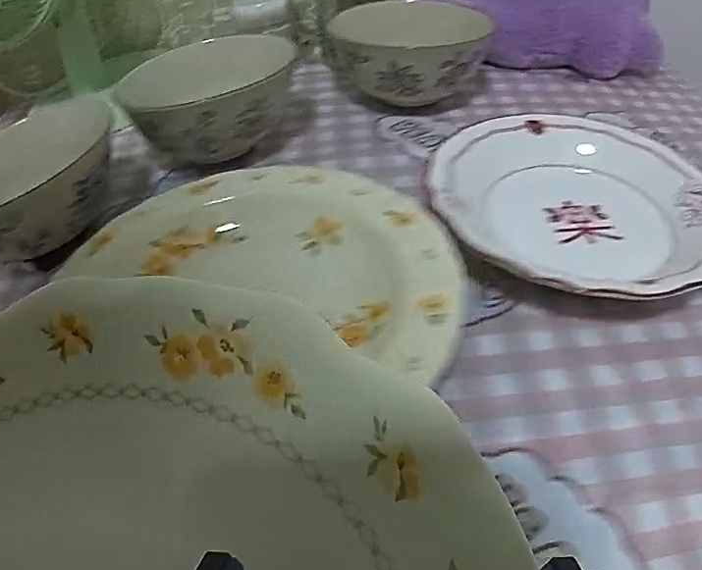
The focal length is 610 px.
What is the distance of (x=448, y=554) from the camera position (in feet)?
0.33

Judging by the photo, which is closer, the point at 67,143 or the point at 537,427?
the point at 537,427

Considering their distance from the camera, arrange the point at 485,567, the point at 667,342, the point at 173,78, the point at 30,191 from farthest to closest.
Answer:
1. the point at 173,78
2. the point at 30,191
3. the point at 667,342
4. the point at 485,567

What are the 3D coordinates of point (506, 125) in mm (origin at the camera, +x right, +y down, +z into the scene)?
(98, -107, 377)

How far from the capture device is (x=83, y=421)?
0.14 m

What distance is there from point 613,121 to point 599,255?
0.638ft

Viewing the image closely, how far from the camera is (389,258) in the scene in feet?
0.94

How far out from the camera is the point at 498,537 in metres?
0.10

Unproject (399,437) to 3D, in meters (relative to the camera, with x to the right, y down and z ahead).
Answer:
(0.009, 0.030, 0.116)

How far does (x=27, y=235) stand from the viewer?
1.031ft

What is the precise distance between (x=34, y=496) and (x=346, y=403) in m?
0.09

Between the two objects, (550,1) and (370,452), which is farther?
(550,1)

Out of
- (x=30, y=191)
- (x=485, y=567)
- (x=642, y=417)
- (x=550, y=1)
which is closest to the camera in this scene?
(x=485, y=567)

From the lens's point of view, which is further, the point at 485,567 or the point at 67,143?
the point at 67,143

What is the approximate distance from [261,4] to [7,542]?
0.49 m

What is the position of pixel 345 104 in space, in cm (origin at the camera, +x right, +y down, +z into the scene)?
(-0.6, -14.9, 48.1)

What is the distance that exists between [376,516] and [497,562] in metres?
0.03

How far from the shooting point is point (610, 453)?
0.23m

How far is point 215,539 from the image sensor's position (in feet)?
0.41

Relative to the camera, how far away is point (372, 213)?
1.010 ft

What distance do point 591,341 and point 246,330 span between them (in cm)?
19.6

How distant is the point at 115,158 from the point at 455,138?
0.878 ft

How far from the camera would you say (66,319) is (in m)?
0.15
